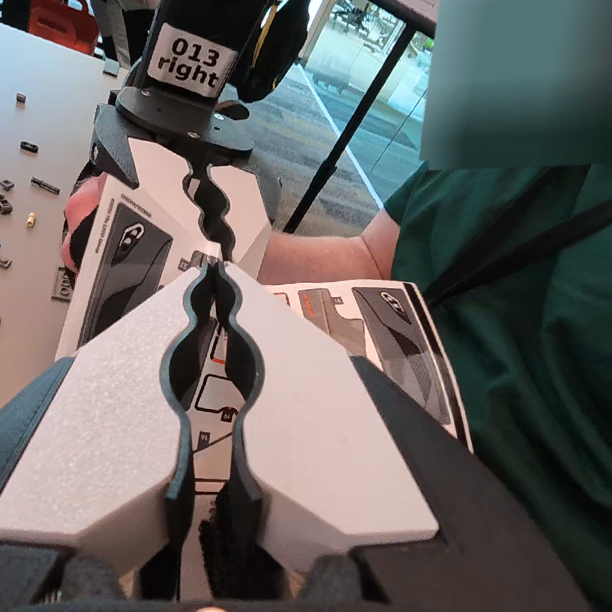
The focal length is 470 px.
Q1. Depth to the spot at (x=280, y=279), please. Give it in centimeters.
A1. About 39.3 cm.

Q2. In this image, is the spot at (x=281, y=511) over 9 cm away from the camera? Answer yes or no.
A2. no

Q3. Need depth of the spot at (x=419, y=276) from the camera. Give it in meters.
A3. 0.421 m or so.

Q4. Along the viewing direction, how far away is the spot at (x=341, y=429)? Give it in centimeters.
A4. Around 8.1 cm.

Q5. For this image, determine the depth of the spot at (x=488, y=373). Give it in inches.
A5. Estimated at 12.3 in.

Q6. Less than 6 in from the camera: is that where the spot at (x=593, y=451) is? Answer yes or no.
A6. no

